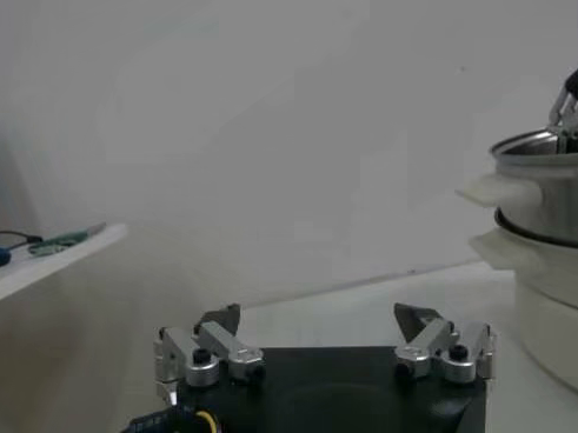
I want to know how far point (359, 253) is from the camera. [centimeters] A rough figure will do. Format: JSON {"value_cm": 69}
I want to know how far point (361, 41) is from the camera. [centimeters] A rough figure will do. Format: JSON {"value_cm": 61}
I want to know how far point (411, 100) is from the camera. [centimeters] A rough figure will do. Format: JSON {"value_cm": 62}
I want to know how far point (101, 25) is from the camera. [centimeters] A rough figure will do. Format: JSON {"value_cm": 64}
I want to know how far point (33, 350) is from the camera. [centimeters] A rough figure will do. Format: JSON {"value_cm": 78}
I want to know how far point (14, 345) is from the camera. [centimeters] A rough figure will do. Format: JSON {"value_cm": 78}
